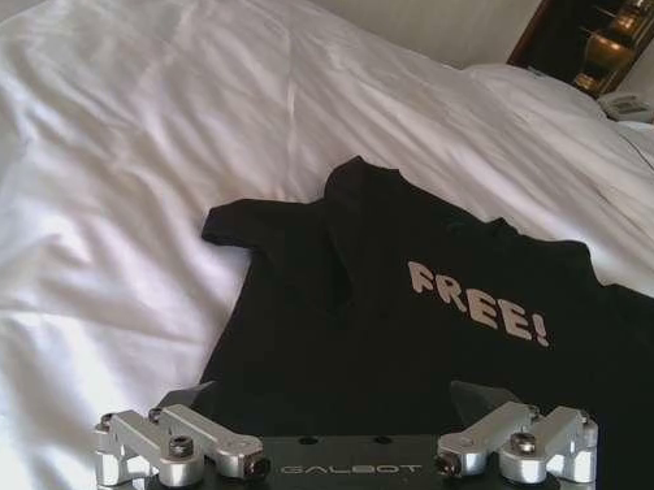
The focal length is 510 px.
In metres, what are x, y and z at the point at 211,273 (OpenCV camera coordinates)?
(-0.095, 0.023, 0.415)

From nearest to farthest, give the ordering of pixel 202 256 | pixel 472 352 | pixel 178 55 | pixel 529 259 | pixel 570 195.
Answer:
pixel 202 256, pixel 472 352, pixel 529 259, pixel 178 55, pixel 570 195

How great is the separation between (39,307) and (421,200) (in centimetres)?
49.8

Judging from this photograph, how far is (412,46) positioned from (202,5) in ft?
8.896

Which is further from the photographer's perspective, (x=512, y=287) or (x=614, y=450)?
(x=512, y=287)

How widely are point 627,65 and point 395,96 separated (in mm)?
2069

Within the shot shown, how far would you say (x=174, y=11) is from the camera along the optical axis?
3.318 feet

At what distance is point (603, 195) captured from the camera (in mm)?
1065

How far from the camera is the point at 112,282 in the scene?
0.368m

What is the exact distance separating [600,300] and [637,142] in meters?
0.980

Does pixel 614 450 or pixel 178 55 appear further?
pixel 178 55

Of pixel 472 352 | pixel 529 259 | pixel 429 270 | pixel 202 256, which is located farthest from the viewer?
pixel 529 259

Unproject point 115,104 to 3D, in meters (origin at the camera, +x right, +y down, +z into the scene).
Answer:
(-0.247, -0.163, 0.596)

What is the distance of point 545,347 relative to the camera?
1.774 ft

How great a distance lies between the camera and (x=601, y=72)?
242.9cm

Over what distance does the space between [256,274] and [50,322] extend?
158mm

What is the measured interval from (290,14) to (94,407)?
1219 millimetres

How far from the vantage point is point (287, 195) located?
584 millimetres

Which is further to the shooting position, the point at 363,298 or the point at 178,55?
the point at 178,55

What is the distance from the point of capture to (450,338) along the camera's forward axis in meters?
0.486

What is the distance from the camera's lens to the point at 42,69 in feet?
1.956

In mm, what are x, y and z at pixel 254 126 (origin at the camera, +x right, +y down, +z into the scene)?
(-97, -156, 684)

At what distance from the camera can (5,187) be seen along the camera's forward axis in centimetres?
42.7
